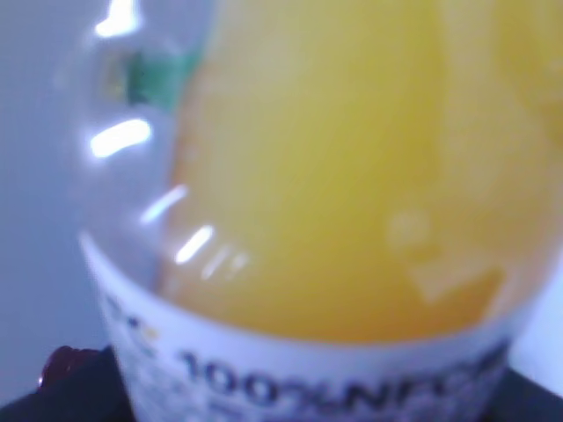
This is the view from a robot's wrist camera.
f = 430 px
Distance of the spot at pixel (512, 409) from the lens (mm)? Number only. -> 63
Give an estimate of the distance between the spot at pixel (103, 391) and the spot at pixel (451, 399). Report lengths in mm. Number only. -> 56
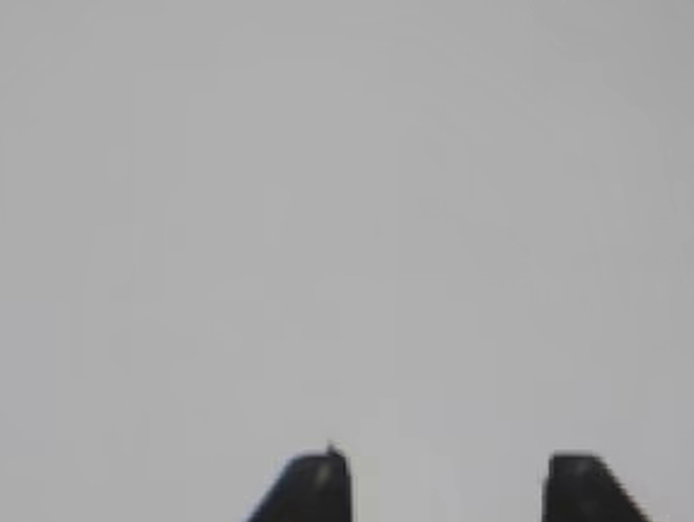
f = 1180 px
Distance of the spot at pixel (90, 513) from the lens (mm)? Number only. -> 391
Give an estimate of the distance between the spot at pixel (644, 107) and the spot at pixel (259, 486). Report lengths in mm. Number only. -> 224
